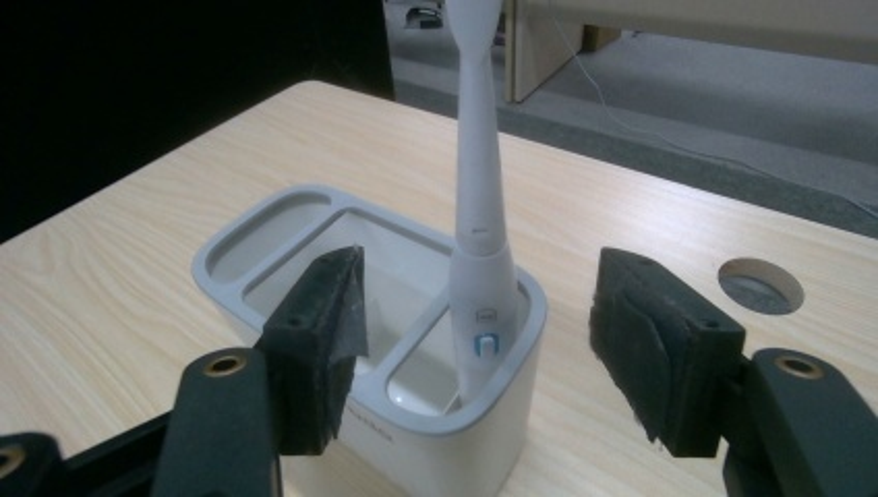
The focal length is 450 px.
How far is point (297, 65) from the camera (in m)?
1.321
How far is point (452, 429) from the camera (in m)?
0.135
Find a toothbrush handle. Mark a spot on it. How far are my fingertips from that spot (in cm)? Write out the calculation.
Where the fingertips would meet: at (473, 274), depth ≈ 11.2 cm
Toothbrush handle: at (483, 280), depth ≈ 13.9 cm
Ahead = object depth - fingertip depth = 13.9 - 11.2 = 2.7 cm
Right of the fingertips ≈ 0.5 cm
Down from the fingertips ≈ 0.3 cm
Straight-line distance = √(ahead² + right² + down²) = √(2.7² + 0.5² + 0.3²) = 2.8 cm
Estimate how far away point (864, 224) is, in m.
1.190
